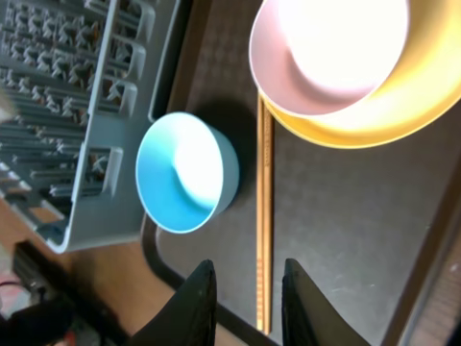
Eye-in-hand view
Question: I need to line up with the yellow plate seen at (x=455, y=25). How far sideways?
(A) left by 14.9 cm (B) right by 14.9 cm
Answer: (B) right by 14.9 cm

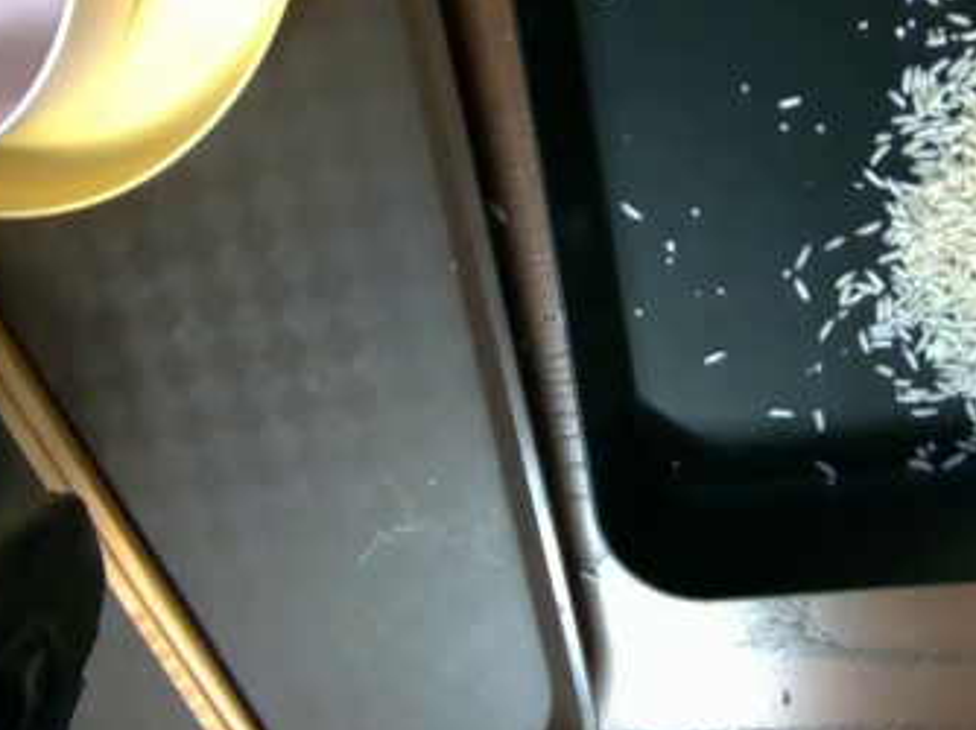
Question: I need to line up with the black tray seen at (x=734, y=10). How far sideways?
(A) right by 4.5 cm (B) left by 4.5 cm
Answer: (A) right by 4.5 cm

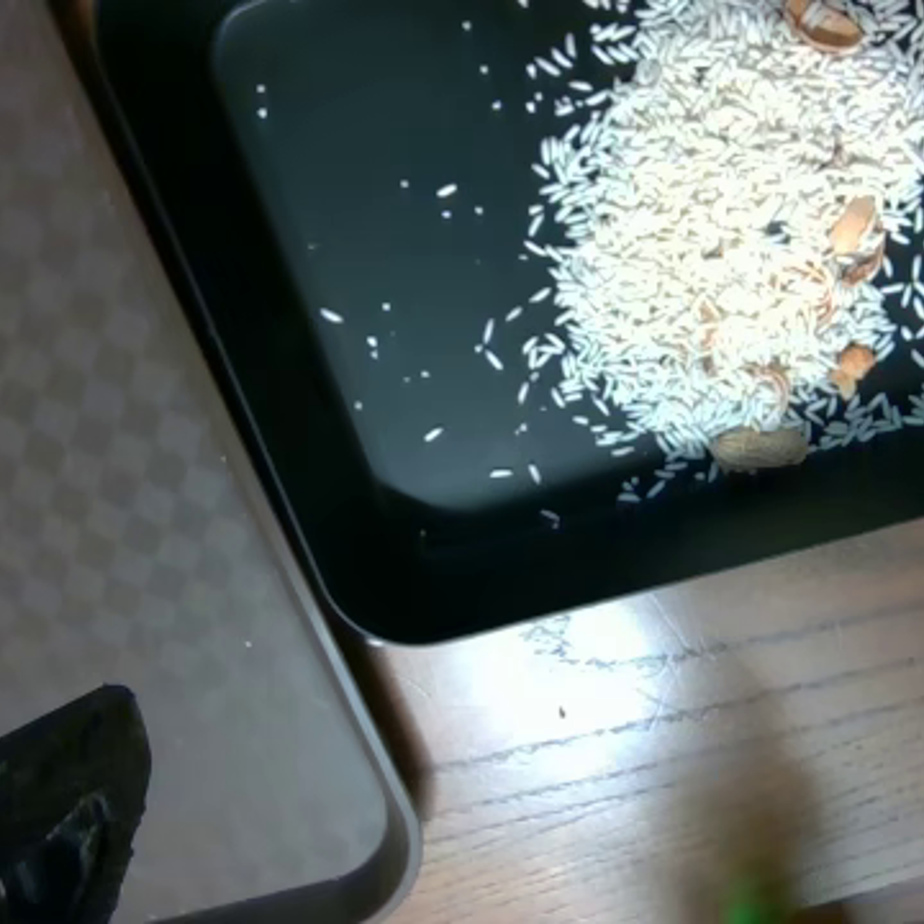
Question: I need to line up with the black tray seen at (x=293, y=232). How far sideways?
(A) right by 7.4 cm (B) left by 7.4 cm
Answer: (B) left by 7.4 cm

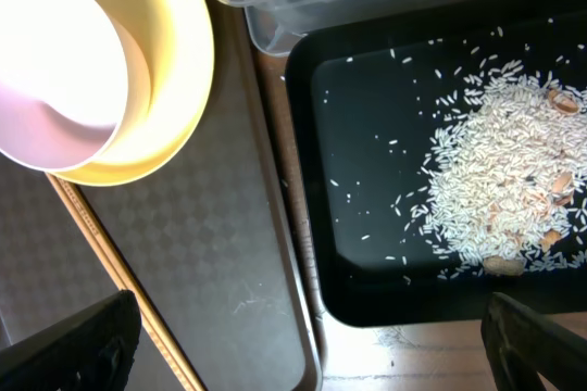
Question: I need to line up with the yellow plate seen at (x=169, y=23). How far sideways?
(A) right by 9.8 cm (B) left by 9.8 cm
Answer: (B) left by 9.8 cm

